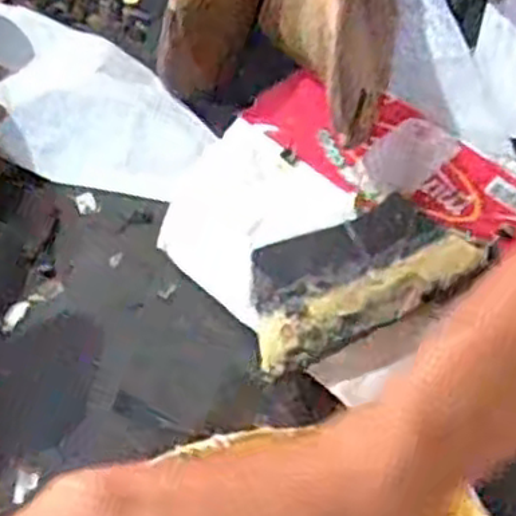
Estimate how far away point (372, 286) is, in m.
0.547
